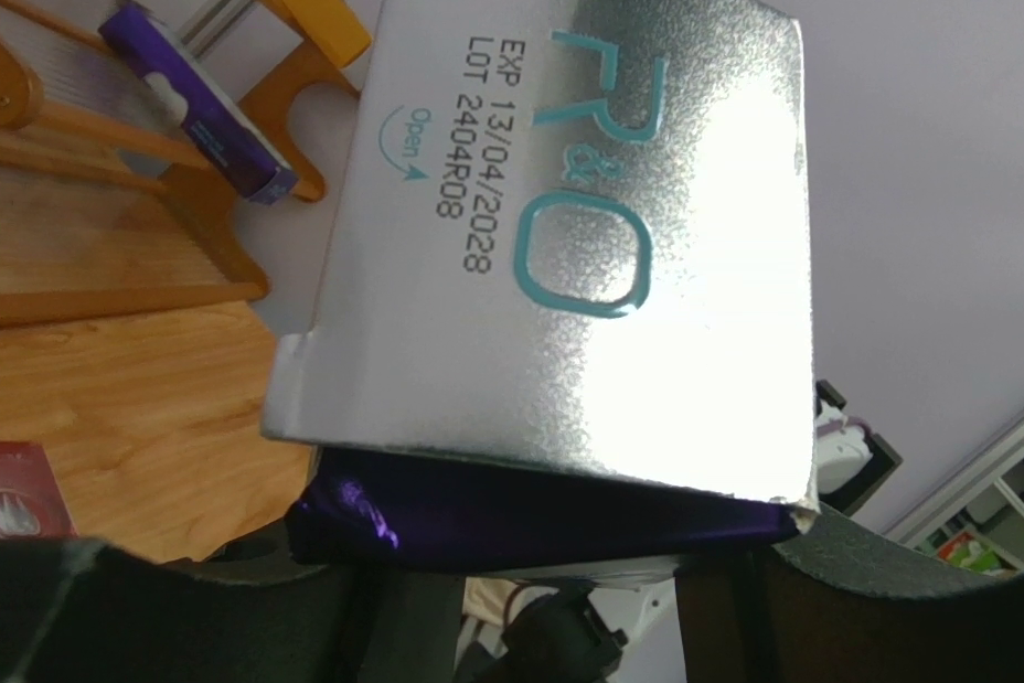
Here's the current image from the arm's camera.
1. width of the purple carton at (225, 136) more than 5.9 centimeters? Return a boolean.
False
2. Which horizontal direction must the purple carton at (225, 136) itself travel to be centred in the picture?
Right.
